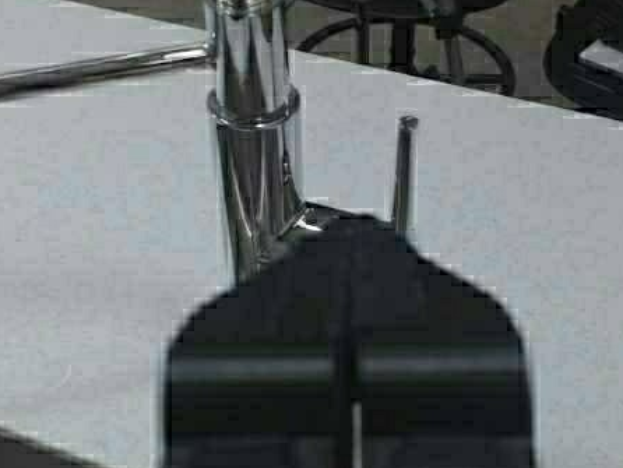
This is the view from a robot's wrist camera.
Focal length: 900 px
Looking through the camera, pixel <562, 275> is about 0.609 m away.
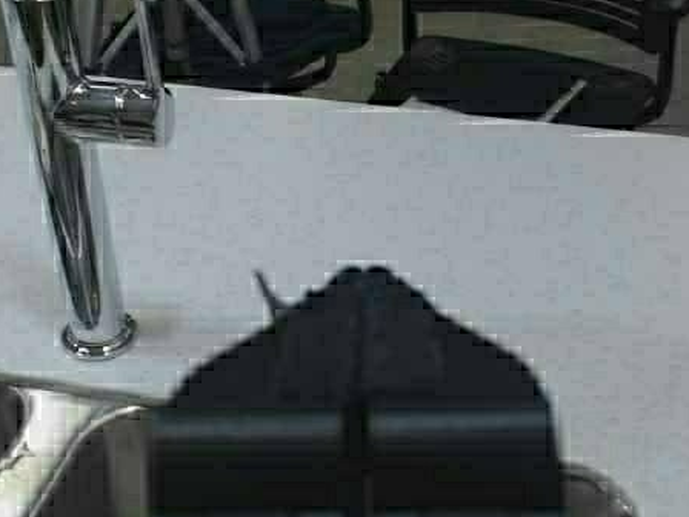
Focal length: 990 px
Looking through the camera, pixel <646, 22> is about 1.629 m away.
